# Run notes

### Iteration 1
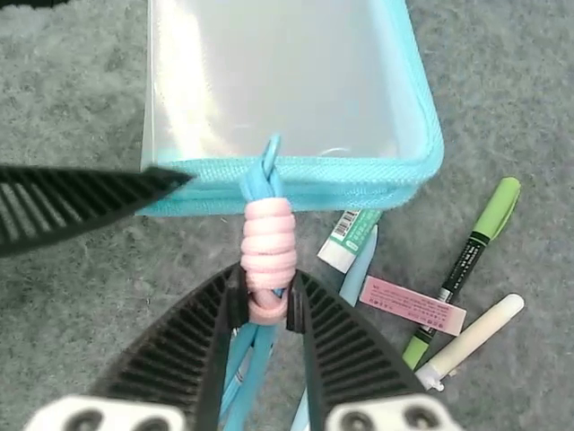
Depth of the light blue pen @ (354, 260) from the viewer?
24 centimeters


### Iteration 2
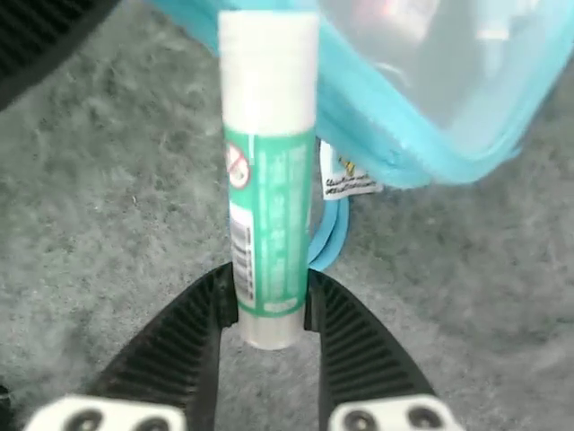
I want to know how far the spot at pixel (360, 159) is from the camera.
14 centimeters


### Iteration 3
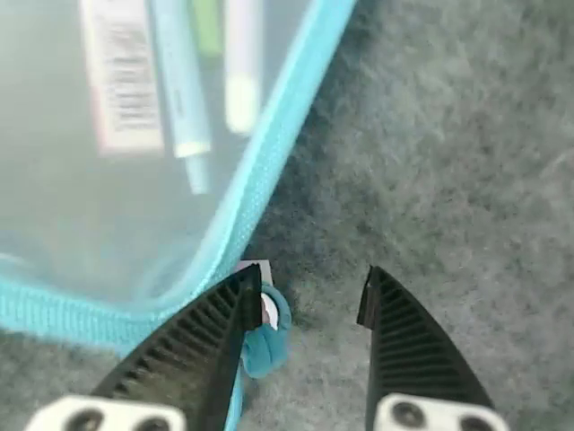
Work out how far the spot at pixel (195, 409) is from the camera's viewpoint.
8 centimeters

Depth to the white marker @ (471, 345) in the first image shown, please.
25 centimeters


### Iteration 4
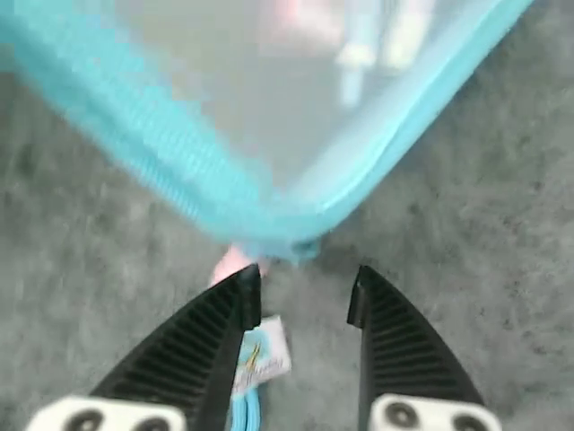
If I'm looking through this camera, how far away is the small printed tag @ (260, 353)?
17 centimeters

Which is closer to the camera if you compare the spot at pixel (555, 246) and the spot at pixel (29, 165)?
the spot at pixel (29, 165)

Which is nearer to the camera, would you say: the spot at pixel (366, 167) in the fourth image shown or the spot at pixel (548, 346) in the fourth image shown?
the spot at pixel (366, 167) in the fourth image shown

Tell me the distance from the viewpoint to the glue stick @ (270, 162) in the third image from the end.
9 centimeters

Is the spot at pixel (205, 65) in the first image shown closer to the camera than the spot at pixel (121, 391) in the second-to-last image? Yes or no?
no

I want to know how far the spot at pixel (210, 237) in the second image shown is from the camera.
18 centimeters

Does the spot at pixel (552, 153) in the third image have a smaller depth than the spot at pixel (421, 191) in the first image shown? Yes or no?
yes

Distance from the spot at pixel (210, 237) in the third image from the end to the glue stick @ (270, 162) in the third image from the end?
9 centimeters

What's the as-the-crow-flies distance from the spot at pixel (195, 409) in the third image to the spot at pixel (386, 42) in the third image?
13 centimeters

